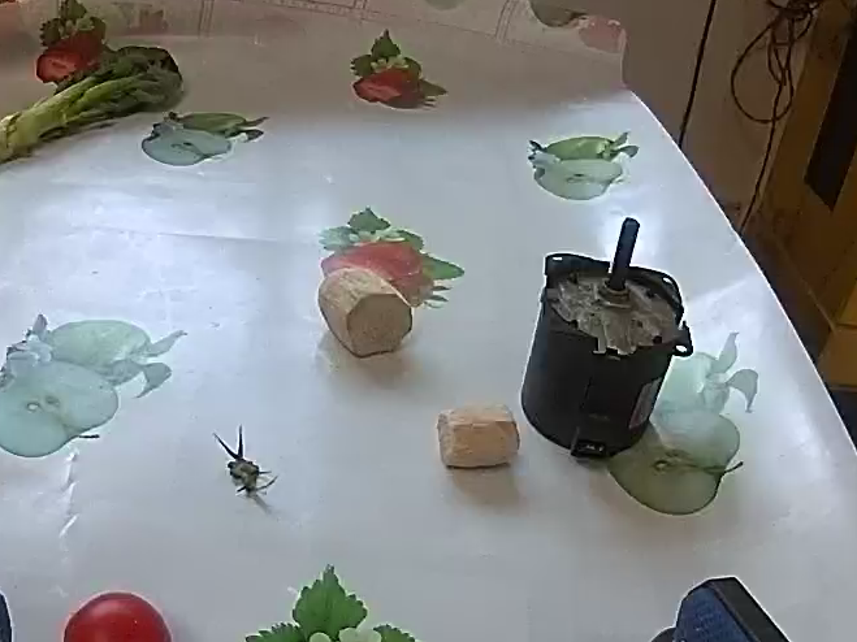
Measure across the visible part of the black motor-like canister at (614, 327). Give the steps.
Physical size ≈ 9.6 cm
Opposite edges: (590, 460), (635, 220)
Apparent size = √((635 − 590)² + (460 − 220)²) = 244 px
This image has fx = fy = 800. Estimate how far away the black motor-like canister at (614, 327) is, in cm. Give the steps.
Depth = focal length × physical size ÷ apparent size = 800 × 9.6 ÷ 244 = 31.5 cm
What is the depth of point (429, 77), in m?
0.63
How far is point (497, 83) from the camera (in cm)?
62.8
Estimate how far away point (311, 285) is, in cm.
40.1
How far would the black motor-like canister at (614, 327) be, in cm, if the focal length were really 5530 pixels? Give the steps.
Depth = focal length × physical size ÷ apparent size = 5530 × 9.6 ÷ 244 = 217.6 cm
